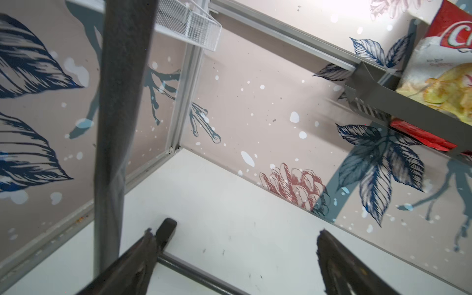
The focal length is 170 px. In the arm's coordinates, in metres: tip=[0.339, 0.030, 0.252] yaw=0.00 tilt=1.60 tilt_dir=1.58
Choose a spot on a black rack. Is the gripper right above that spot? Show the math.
Black rack: at (119, 128)
Going straight down, the gripper lands: below the picture
Offset right in the picture ≈ -0.071 m
Offset up in the picture ≈ 0.007 m
Picture right, in the arm's axes = (cos(yaw), sin(yaw)) = (cos(0.00), sin(0.00)) = (1.000, 0.000)
Picture up, in the arm's axes = (-sin(yaw), cos(yaw)) = (0.000, 1.000)
Move = offset right × picture right + offset up × picture up = -0.071 × (1.000, 0.000) + 0.007 × (0.000, 1.000) = (-0.071, 0.007) m
New position = tip + move = (0.339, 0.030) + (-0.071, 0.007) = (0.268, 0.037) m
Distance to move = √((-0.071)² + 0.007²) = 0.071 m
Lined up (within 0.02 m)? 0.071 ≥ 0.02, so no
